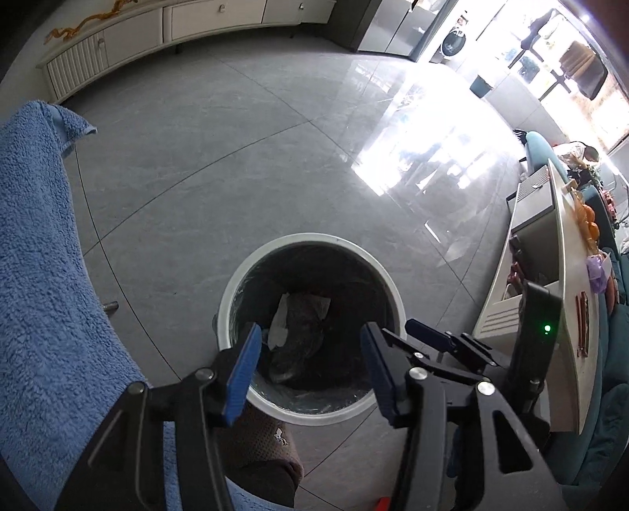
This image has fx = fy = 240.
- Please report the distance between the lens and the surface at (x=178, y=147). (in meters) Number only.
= 0.610
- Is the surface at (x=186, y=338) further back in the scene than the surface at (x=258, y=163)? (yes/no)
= no
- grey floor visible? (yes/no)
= yes
